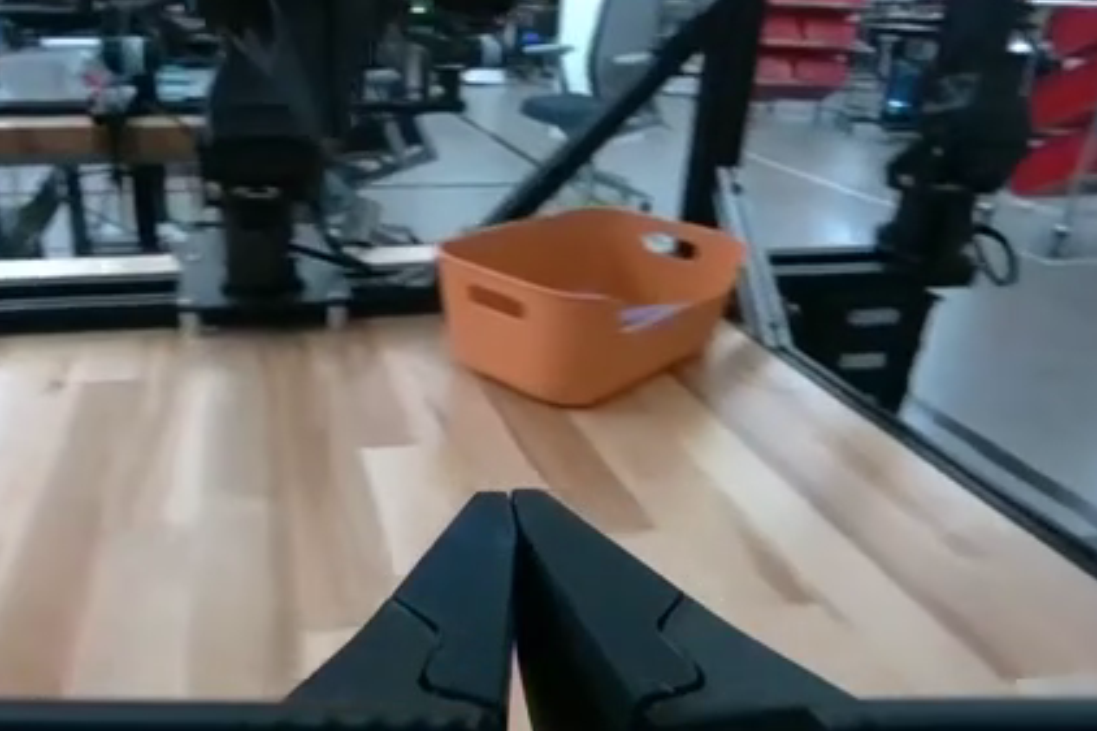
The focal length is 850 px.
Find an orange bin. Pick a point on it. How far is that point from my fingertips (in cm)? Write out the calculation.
Where the fingertips would meet: pixel (517, 532), depth ≈ 11.0 cm
Orange bin: pixel (599, 310), depth ≈ 48.2 cm
Forward = object depth - fingertip depth = 48.2 - 11.0 = 37.2 cm
Right of the fingertips ≈ 8.1 cm
Down from the fingertips ≈ -6.1 cm
Distance = √(forward² + right² + down²) = √(37.2² + 8.1² + (-6.1)²) = 38.6 cm
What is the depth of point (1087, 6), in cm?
360.1
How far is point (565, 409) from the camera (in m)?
0.523
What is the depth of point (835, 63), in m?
5.285
